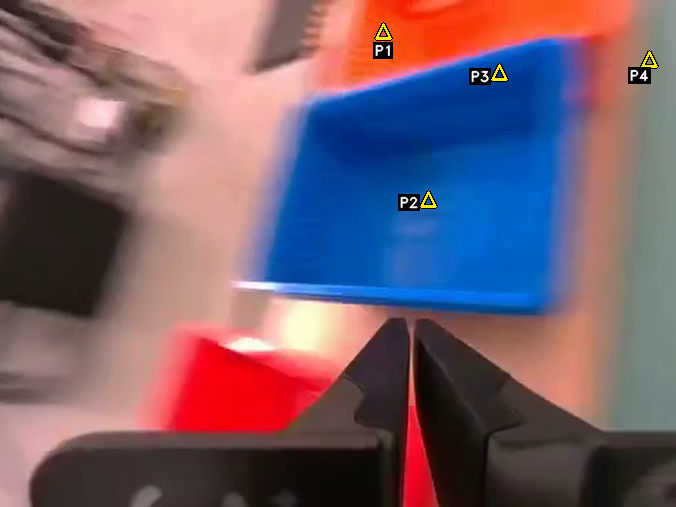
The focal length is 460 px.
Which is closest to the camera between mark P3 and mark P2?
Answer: Mark P3
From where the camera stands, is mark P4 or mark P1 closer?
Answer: Mark P4
